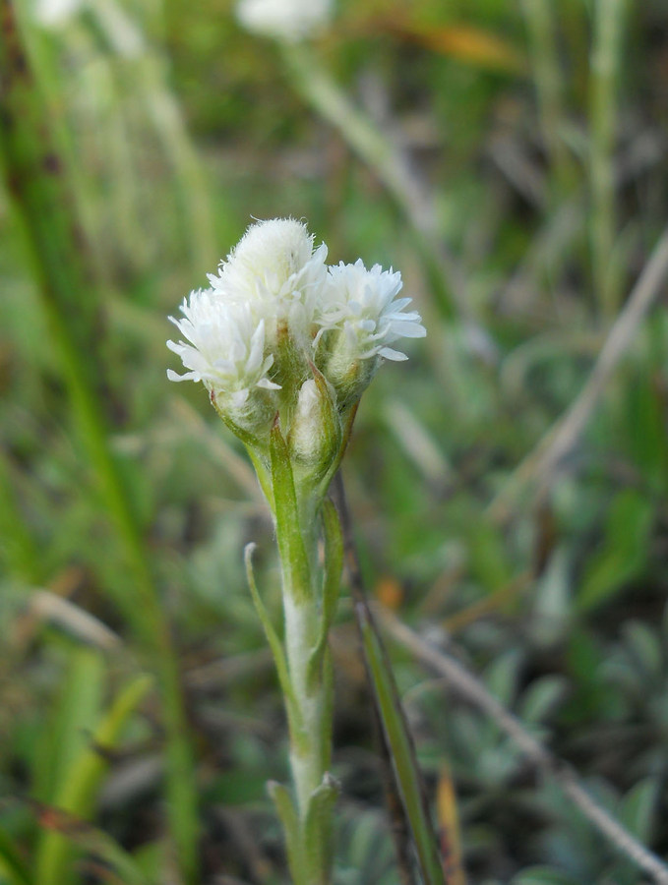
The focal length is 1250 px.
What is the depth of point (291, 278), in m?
0.079
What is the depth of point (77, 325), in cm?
12.3
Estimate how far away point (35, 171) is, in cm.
11.6
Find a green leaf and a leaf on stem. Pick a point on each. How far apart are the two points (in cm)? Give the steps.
Green leaf: at (273, 646), depth ≈ 8.5 cm
Leaf on stem: at (329, 585), depth ≈ 8.3 cm
Gap in the image plane ≈ 0.6 cm
Depth gap = 8.5 - 8.3 = 0.2 cm
Straight-line distance = √(gap in the image plane² + depth gap²) = √(0.6² + 0.2²) = 0.6 cm
